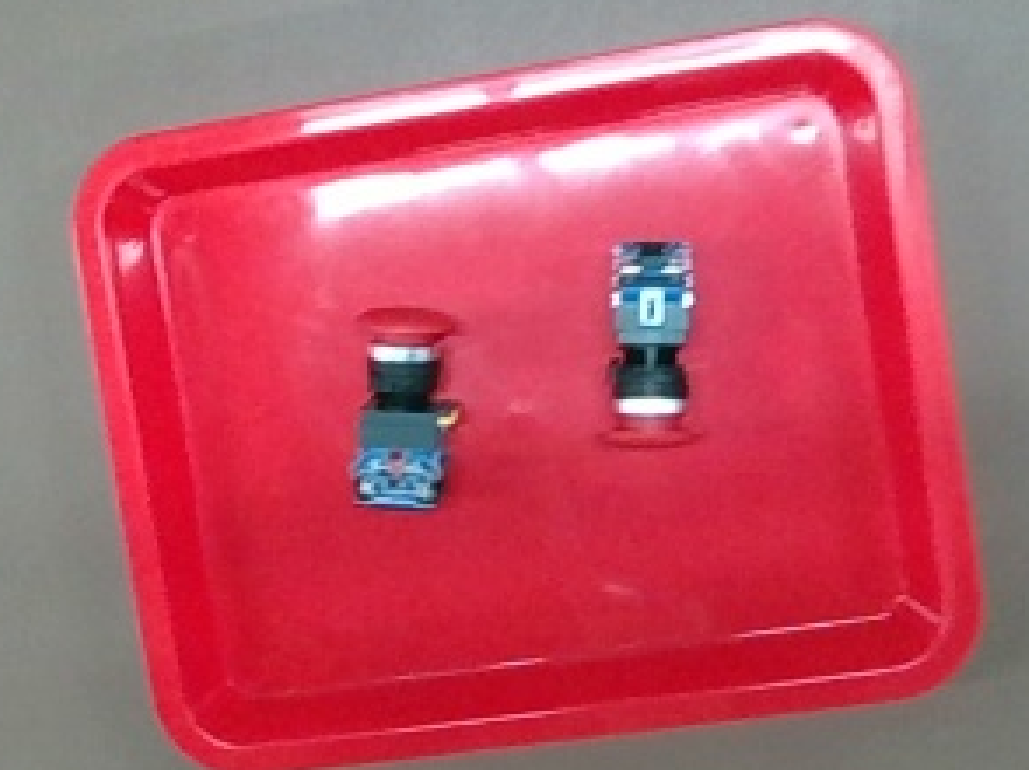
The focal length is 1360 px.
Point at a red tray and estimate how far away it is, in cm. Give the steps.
Location: (775, 565)
Edges: (116, 466), (948, 346)
Apparent size = sqrt((948 - 116)^2 + (466 - 346)^2) = 841 px
Actual size ≈ 33.1 cm
Distance = focal length * actual size / apparent size = 1360 * 33.1 / 841 = 53.5 cm
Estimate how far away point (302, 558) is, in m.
0.574
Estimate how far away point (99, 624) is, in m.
0.586
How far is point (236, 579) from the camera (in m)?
0.577
